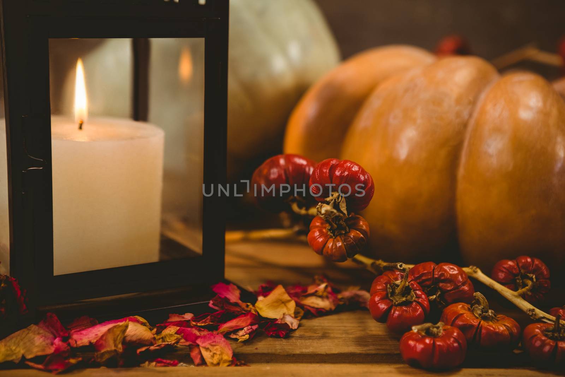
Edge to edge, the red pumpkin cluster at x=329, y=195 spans 7 cm.
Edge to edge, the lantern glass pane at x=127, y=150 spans 9 cm.
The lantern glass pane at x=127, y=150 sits 56 cm from the camera.
